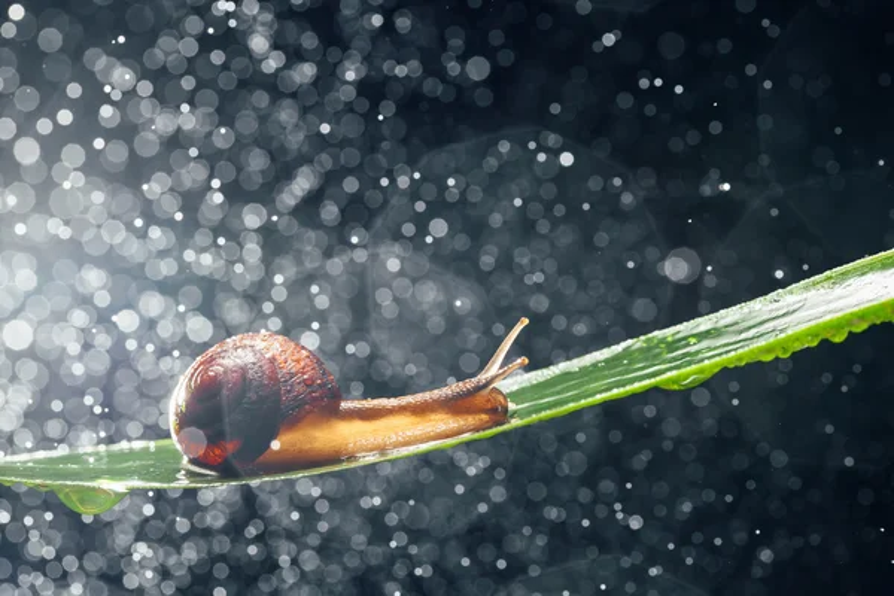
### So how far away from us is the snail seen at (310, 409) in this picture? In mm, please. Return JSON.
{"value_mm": 152}

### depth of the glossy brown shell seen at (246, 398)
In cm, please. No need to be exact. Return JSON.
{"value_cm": 15}

